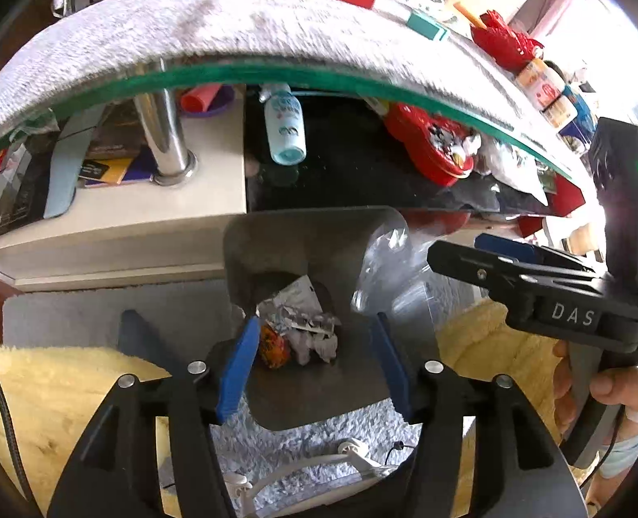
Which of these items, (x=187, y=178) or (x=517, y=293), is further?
(x=187, y=178)

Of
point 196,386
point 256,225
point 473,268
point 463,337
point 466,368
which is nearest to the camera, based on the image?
point 196,386

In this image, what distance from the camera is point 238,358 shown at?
3.43 inches

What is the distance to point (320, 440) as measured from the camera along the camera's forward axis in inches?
14.54

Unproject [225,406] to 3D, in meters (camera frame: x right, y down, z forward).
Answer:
(-0.029, 0.046, 0.065)

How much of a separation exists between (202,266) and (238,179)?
17.8cm

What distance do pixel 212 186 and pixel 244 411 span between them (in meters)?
0.355

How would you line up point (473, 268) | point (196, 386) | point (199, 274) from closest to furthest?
1. point (196, 386)
2. point (473, 268)
3. point (199, 274)

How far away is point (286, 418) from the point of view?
176 mm

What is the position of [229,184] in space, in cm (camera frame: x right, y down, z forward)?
(-9.2, -7.6, 23.8)

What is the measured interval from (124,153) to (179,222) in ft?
0.386

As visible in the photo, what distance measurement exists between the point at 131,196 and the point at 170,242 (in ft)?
0.240

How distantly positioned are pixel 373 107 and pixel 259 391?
40.8 centimetres

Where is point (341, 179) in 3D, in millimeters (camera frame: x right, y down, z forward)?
(27, -95, 291)

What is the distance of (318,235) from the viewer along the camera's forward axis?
0.238 metres

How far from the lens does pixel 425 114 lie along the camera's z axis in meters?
0.325

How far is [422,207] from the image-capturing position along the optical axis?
12.50 inches

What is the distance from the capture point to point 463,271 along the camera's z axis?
11.5cm

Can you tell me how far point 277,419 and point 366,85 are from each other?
237 millimetres

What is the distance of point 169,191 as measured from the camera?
216 mm

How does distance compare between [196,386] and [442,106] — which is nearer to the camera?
[196,386]

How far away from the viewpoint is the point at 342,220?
25.0 cm
